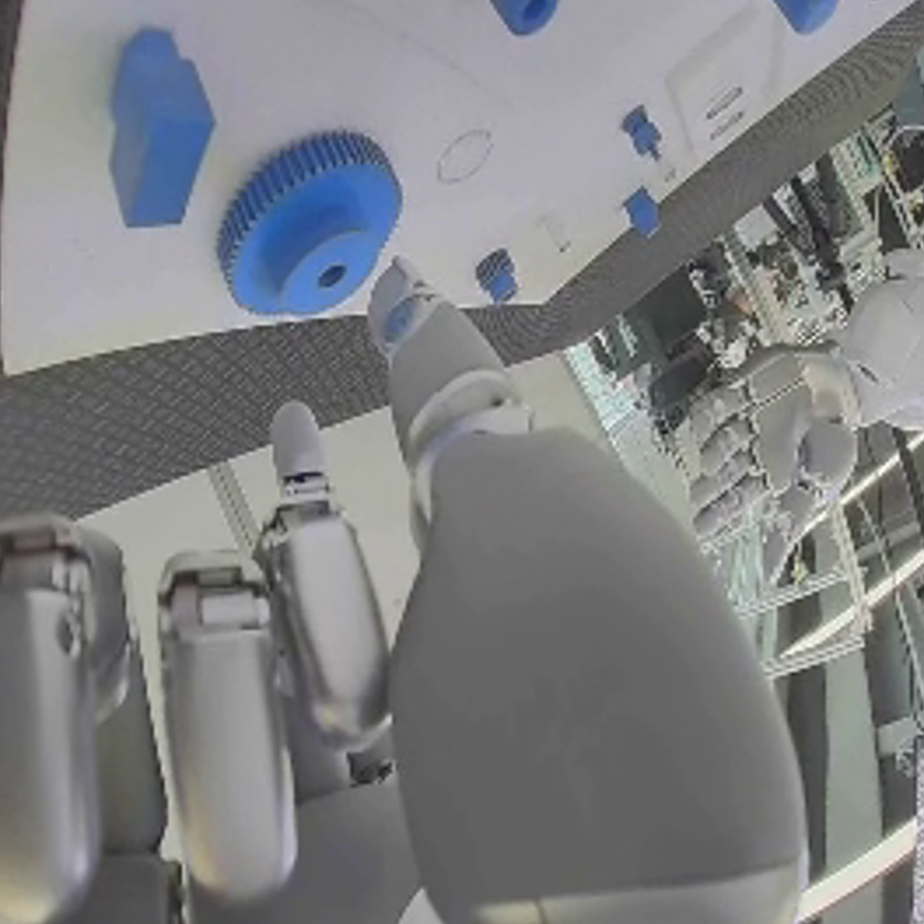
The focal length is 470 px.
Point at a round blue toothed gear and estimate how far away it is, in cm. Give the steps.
Location: (313, 222)
Edge pixels: (237, 300), (383, 154)
Span in pixels = √((383 − 237)² + (300 − 154)²) = 206 px
Physical span ≈ 5.7 cm
Distance = focal length × physical span / span in pixels = 470 × 5.7 / 206 = 13.0 cm
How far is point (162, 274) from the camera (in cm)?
12.8
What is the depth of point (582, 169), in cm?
22.0
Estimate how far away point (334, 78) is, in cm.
10.0
